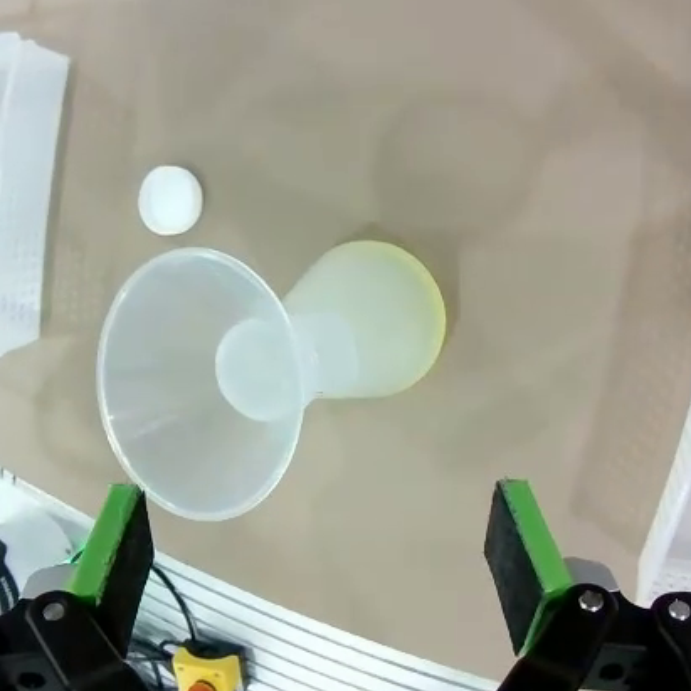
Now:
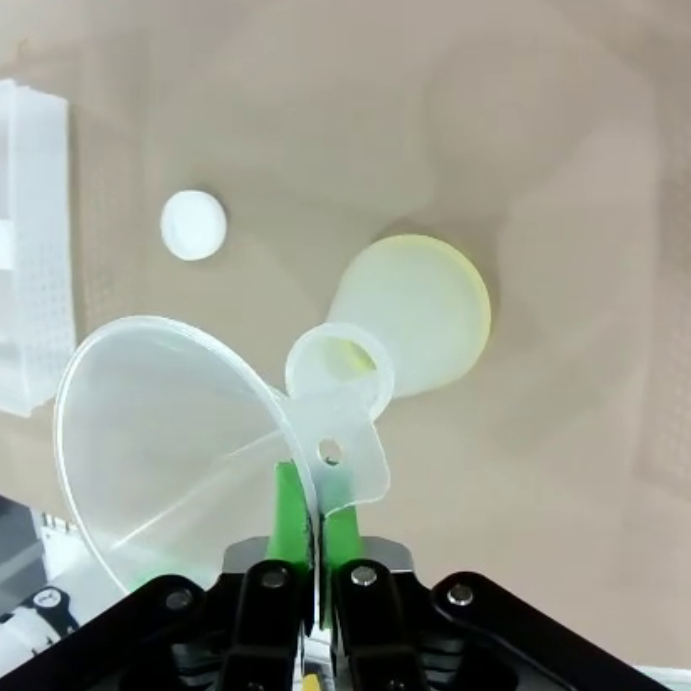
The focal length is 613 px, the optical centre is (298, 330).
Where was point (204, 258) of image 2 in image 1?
[176, 234]
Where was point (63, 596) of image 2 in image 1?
[0, 545]
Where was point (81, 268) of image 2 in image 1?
[58, 226]
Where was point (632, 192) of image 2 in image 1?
[607, 232]
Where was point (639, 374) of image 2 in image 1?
[587, 413]
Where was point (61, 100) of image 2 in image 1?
[63, 58]
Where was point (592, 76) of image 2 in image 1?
[585, 111]
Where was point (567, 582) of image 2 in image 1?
[488, 605]
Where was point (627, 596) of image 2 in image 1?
hidden
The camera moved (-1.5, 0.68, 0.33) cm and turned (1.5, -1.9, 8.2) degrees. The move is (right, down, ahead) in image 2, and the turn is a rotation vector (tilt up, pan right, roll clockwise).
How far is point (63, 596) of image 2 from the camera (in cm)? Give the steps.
Same point in image 1: (0, 545)
Lens distortion: too large to triangulate
Depth: about 70.2 cm
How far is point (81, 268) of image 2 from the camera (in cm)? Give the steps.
Same point in image 1: (58, 226)
Lens distortion: too large to triangulate
Depth: about 53.1 cm
